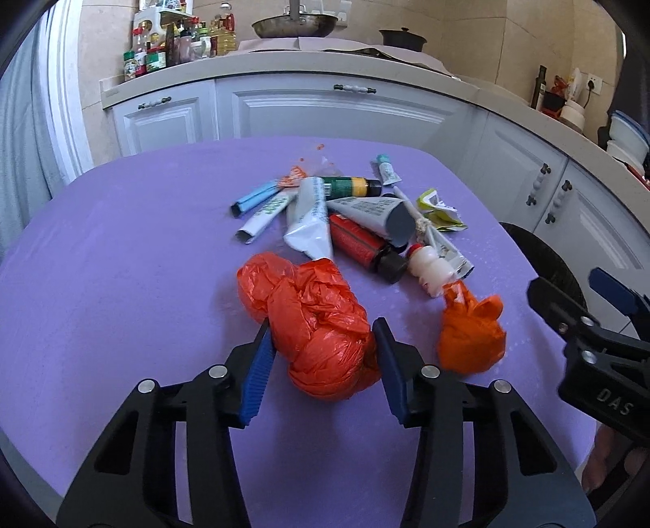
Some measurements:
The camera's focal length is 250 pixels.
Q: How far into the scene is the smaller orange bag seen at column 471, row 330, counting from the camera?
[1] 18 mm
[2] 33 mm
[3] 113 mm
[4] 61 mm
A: [3]
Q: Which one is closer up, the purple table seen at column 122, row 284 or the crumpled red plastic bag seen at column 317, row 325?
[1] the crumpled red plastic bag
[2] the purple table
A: [1]
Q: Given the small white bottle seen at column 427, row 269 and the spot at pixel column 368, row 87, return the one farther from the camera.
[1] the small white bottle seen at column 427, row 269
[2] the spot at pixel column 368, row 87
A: [2]
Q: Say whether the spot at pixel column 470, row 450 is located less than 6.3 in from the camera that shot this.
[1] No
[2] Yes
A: [2]
